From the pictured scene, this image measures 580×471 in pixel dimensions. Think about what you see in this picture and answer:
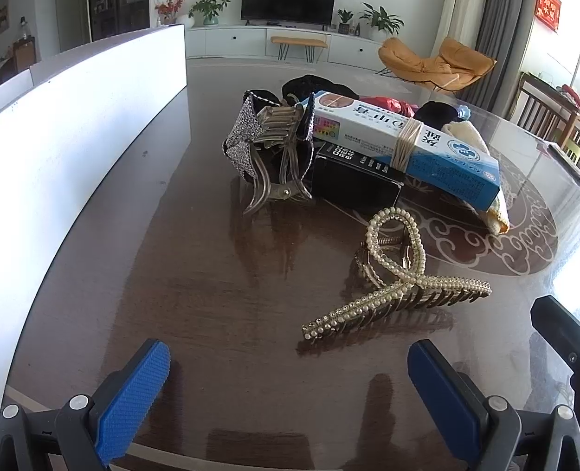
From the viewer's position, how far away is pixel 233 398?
9.9 cm

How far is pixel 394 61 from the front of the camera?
5.297ft

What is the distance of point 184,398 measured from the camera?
97mm

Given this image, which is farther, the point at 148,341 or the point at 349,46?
the point at 349,46

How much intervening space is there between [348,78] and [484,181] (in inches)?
15.52

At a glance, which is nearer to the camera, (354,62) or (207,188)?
(207,188)

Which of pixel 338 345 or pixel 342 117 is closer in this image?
pixel 338 345

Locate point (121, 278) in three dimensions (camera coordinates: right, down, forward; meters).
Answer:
(-0.091, 0.021, 0.133)

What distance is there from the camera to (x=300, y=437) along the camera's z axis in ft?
0.30

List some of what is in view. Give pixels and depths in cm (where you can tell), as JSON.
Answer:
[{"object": "white panel", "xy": [38, 161]}, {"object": "rhinestone bow clip", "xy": [268, 149], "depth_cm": 16.5}, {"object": "blue-and-white carton", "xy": [405, 147], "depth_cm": 15.0}, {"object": "black box", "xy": [356, 172], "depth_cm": 16.4}]

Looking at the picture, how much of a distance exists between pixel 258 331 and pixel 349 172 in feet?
0.34

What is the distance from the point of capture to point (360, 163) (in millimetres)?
166

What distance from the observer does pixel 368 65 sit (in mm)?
2342

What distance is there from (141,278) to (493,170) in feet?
0.70

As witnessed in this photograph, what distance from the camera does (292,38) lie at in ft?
7.20

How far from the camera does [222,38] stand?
2240 mm

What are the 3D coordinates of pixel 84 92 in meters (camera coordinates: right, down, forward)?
(-0.143, -0.105, 0.143)

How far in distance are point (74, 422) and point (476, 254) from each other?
0.23 metres
